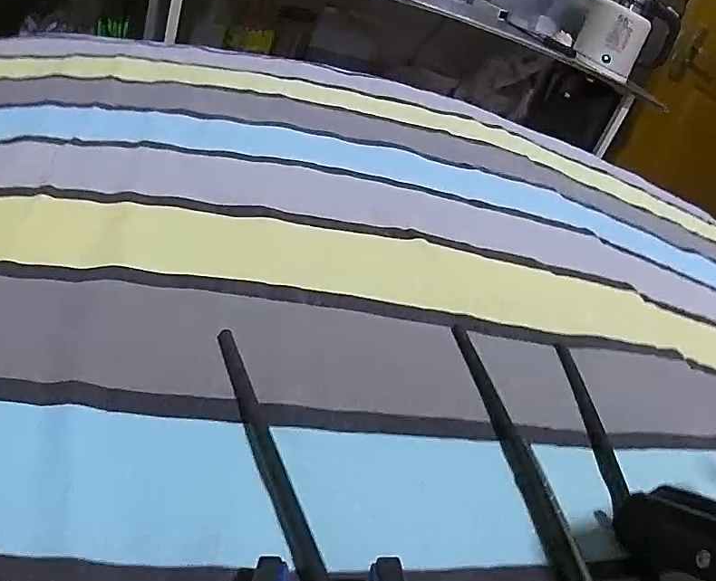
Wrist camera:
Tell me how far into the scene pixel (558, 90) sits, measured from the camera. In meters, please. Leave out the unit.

1.521

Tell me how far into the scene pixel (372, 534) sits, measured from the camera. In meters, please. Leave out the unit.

0.132

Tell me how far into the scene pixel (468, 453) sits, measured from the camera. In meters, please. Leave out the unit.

0.163

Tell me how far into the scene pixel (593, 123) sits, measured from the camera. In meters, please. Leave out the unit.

1.350

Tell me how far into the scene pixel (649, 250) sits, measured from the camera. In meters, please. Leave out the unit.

0.365

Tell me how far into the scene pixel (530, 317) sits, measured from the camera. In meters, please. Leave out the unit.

0.233

